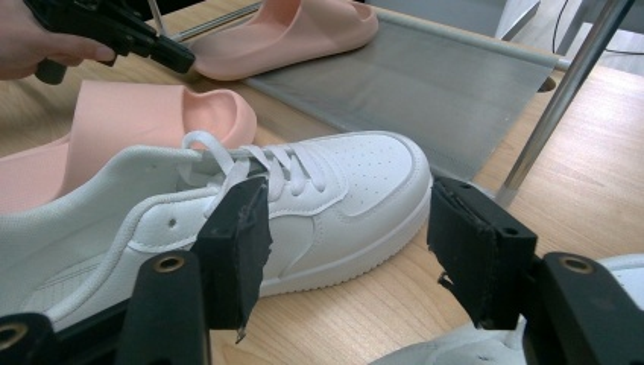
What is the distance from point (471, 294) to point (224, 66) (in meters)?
0.371

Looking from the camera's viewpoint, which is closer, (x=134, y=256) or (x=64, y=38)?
(x=134, y=256)

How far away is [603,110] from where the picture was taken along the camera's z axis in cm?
33.5

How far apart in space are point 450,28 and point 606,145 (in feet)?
0.849

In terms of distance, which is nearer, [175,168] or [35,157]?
[175,168]

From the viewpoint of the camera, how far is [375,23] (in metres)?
0.445

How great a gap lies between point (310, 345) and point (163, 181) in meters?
0.128

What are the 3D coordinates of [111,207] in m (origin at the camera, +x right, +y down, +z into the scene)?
(-0.121, 0.015, 0.189)

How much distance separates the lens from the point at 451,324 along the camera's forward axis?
19.9 cm

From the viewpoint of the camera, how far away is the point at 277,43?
1.286ft

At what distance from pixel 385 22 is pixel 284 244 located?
0.433 metres

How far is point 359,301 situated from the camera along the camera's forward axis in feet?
0.695

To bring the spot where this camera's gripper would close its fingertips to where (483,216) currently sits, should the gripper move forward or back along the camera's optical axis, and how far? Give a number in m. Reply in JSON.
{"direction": "back", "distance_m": 0.035}

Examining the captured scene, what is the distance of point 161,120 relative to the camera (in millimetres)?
257

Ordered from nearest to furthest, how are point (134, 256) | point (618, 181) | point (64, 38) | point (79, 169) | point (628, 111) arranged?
point (134, 256) < point (79, 169) < point (618, 181) < point (64, 38) < point (628, 111)

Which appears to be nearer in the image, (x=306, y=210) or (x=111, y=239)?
(x=306, y=210)

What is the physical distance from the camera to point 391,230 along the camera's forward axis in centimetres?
21.0

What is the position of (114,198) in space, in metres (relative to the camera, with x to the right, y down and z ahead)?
(-0.116, 0.009, 0.184)

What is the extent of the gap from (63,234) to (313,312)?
0.155 meters

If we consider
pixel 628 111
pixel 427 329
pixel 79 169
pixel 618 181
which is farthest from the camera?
pixel 628 111

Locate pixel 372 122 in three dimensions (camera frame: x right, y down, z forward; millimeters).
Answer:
(52, -60, 334)

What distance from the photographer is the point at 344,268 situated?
0.674 feet

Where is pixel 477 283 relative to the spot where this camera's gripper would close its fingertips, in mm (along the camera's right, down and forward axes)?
(28, 18, -34)

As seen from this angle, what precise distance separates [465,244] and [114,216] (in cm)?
19.5

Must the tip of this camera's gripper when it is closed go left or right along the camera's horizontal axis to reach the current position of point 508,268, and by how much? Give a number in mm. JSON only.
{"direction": "right", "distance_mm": 32}

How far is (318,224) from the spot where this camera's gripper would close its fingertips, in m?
0.073

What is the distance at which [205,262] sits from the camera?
69 millimetres
